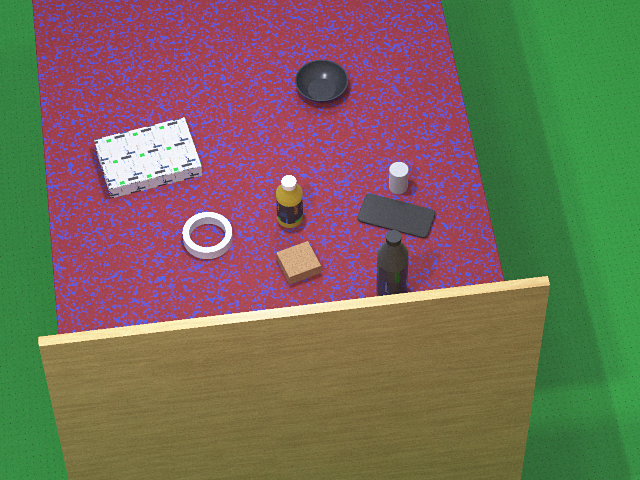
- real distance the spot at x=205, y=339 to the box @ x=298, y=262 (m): 0.50
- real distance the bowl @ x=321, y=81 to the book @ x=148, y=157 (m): 0.43
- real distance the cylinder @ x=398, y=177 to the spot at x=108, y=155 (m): 0.61
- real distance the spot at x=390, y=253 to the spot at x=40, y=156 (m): 1.40
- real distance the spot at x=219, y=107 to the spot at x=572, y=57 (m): 1.23
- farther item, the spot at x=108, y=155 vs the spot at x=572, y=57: spot at x=572, y=57
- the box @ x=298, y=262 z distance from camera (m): 4.21
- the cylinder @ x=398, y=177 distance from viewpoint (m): 4.30
